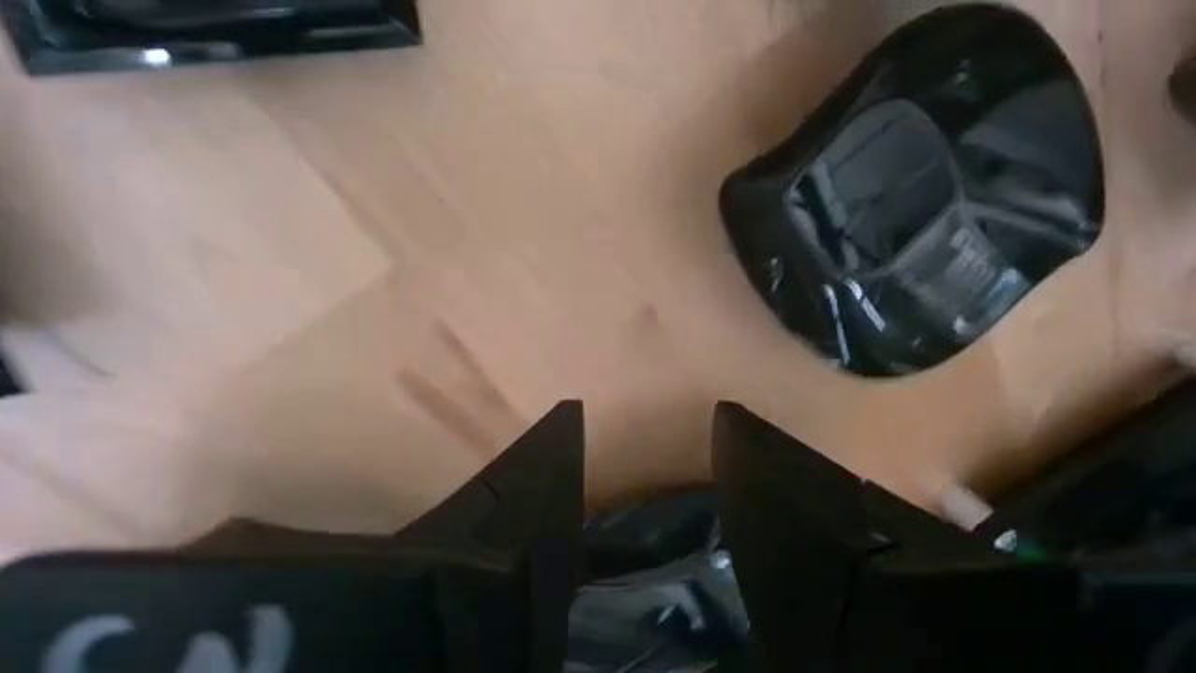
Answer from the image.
the rounded plate at x=916, y=187 real width (m): 0.08
the rounded plate at x=916, y=187 z-depth (m): 0.13
